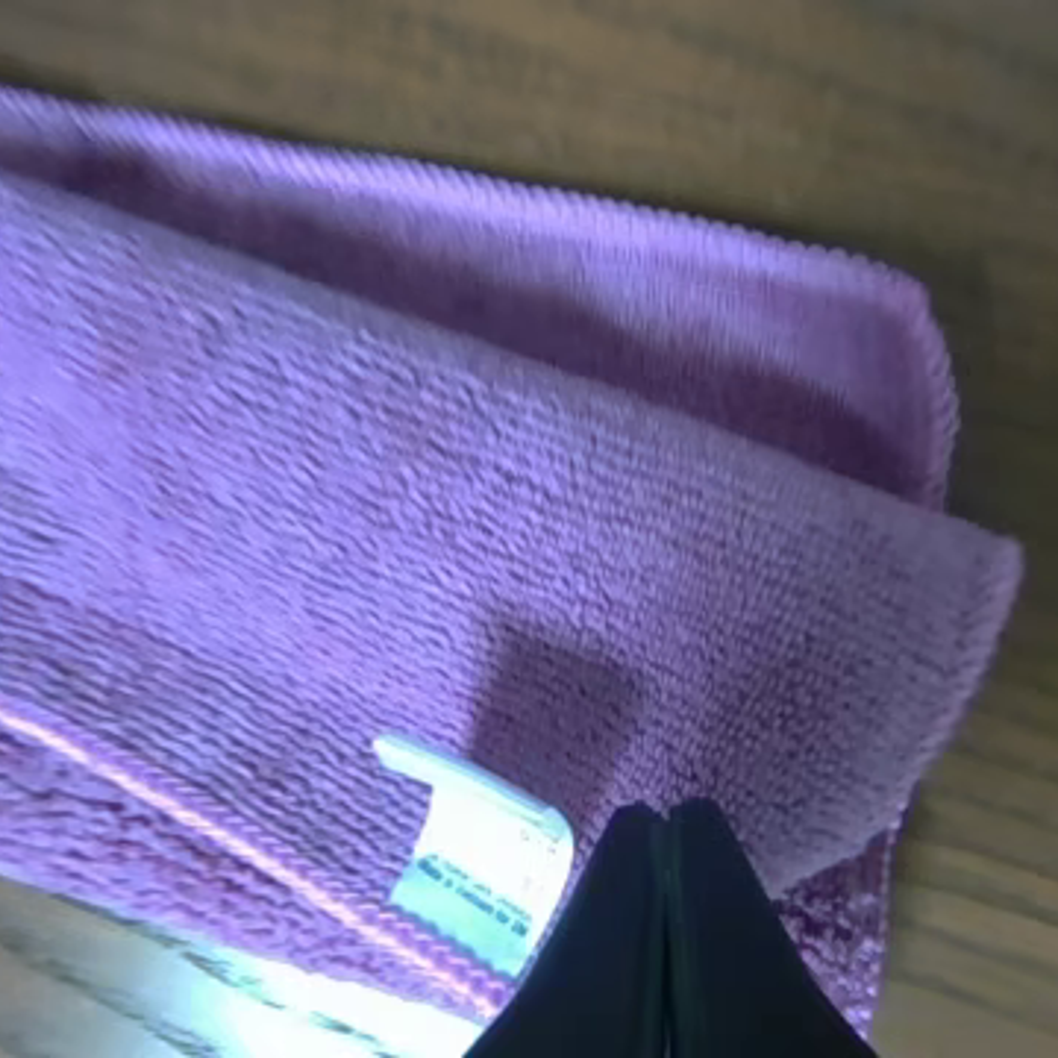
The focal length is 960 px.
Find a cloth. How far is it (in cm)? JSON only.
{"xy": [271, 451], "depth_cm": 12.4}
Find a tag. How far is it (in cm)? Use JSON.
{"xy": [489, 868], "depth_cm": 12.2}
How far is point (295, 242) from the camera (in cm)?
14.7
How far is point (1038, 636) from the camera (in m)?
0.14
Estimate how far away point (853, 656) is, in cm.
11.7
